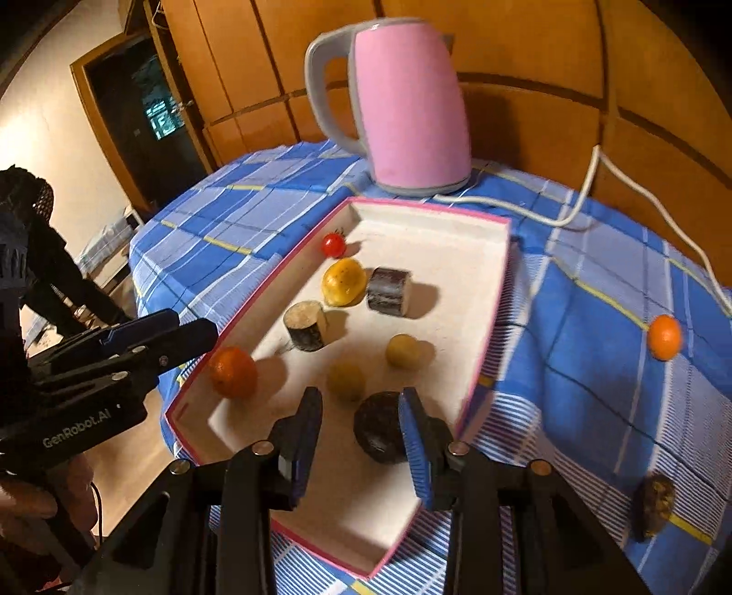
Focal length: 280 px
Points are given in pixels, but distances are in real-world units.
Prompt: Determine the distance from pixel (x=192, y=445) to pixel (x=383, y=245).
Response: 25.2 cm.

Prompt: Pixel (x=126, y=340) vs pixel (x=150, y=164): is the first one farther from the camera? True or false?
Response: False.

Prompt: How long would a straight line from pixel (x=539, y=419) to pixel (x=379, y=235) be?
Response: 23.7 cm.

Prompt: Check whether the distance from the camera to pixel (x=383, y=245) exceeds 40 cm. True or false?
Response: False.

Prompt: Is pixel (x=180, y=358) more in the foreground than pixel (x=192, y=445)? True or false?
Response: True.

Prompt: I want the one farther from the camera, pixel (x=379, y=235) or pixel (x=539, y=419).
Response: Pixel (x=379, y=235).

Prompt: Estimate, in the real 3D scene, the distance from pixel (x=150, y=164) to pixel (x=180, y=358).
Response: 399.4 cm.

